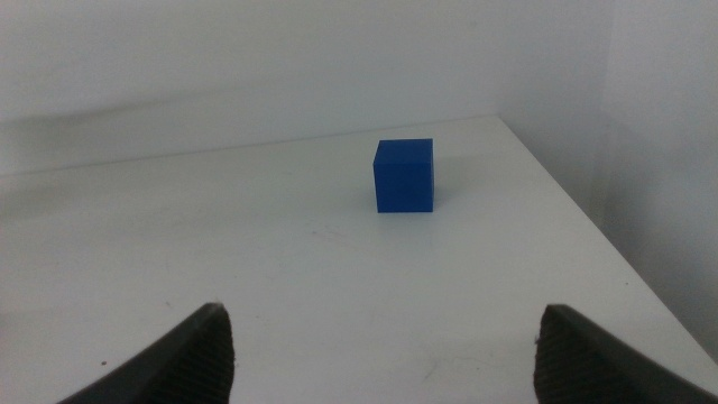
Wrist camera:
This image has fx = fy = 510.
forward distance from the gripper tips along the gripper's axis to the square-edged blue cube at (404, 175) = 0.313 m
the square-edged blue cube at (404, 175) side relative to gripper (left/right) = right
